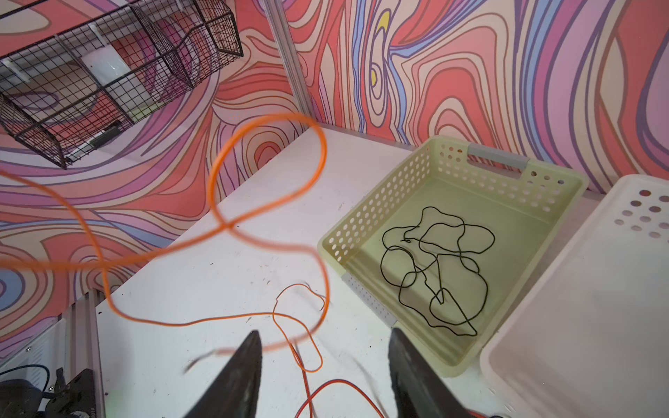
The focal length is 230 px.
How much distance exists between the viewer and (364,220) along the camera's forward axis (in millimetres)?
387

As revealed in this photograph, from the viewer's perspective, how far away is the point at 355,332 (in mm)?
330

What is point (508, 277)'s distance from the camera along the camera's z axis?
1.025 ft

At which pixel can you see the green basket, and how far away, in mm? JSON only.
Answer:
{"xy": [366, 220], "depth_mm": 390}

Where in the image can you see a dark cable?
[440,255]

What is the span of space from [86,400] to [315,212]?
0.48 m

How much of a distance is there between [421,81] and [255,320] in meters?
0.53

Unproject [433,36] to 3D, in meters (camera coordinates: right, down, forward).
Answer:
(0.199, -0.284, 0.413)

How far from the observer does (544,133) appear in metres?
0.38

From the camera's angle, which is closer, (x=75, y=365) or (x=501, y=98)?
(x=501, y=98)

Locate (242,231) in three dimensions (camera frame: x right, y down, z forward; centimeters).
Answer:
(-18.0, 4.9, 53.5)

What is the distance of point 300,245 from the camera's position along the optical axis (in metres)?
0.46

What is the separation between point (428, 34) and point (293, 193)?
1.295 feet

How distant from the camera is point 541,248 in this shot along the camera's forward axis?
9.78 inches

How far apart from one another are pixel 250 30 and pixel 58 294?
737 millimetres

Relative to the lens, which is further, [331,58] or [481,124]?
[331,58]

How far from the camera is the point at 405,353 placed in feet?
0.25

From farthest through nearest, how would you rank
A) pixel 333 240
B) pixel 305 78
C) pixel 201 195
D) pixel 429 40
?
1. pixel 305 78
2. pixel 201 195
3. pixel 429 40
4. pixel 333 240

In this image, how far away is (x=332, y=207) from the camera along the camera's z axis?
0.50 metres
